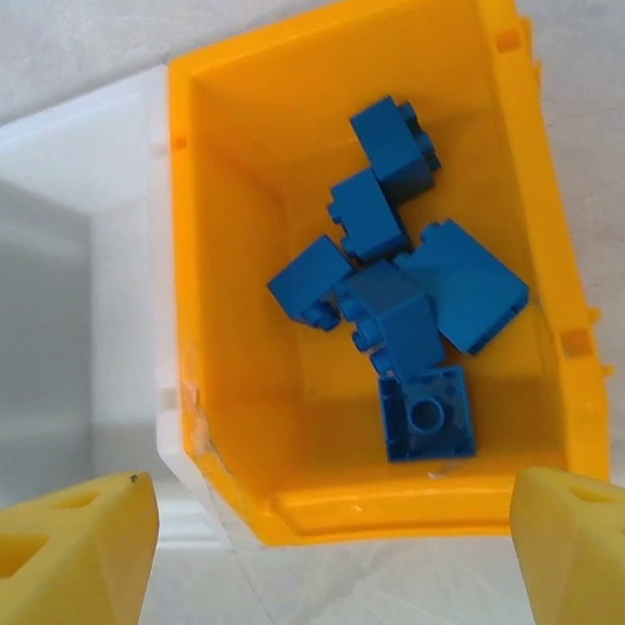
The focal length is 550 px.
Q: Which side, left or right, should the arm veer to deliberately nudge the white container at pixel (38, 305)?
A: left
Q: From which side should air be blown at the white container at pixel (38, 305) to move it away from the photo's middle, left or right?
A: right
